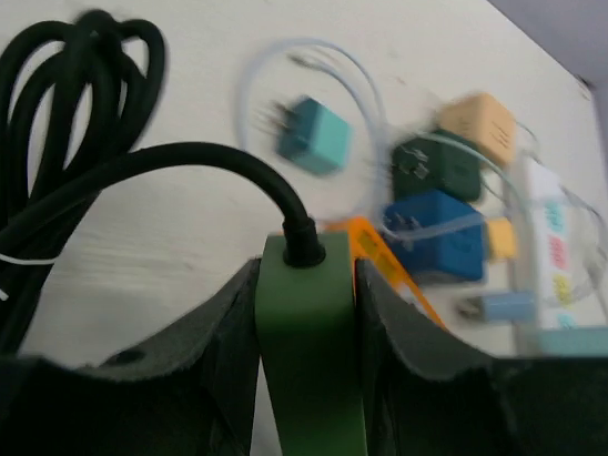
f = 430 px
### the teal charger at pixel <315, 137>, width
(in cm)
Best guess: 5.1cm.

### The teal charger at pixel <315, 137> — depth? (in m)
0.292m.

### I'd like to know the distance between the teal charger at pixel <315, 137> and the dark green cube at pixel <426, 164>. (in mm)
99mm or so.

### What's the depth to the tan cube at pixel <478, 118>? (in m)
0.390m or so.

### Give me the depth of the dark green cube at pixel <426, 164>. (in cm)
The dark green cube at pixel <426, 164> sits about 34.1cm away.

